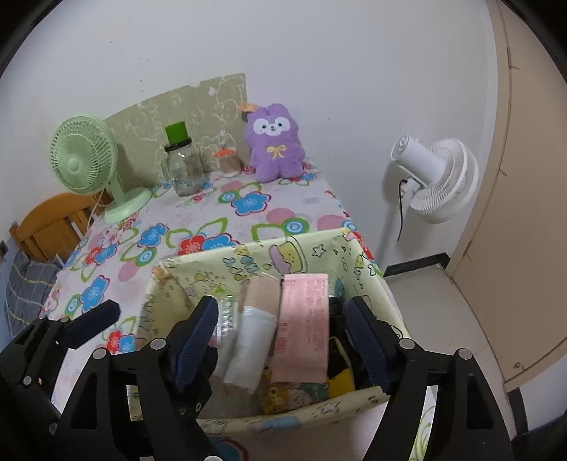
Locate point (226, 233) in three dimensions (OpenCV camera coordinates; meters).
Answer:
(-0.097, -0.016, 0.374)

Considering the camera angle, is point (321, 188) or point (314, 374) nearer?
point (314, 374)

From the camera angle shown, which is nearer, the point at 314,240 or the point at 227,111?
the point at 314,240

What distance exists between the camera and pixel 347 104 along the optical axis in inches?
20.84

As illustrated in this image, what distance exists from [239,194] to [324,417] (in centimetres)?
45.8

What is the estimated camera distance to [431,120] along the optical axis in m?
0.555

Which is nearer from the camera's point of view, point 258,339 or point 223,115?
point 258,339

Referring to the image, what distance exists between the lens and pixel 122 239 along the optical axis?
406 mm

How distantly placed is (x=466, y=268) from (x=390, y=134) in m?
0.894

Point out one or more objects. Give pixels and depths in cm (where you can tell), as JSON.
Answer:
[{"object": "purple plush", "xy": [275, 142], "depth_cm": 47.4}, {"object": "fabric bin", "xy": [248, 255], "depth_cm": 19.8}, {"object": "white wall", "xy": [319, 53]}, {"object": "green patterned board", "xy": [184, 117]}, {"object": "counter", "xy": [220, 216], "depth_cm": 41.9}, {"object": "beige door", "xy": [525, 177]}]

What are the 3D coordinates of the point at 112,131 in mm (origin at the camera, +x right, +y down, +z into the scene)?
(-527, -348, 460)

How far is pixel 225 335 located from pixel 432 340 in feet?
3.607

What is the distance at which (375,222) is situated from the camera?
32.77 inches

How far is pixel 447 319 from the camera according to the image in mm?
861

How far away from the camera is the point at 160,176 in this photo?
23.50 inches

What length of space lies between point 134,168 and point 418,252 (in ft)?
4.439

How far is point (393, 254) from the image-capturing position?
1.022 metres

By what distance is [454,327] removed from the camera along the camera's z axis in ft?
2.671
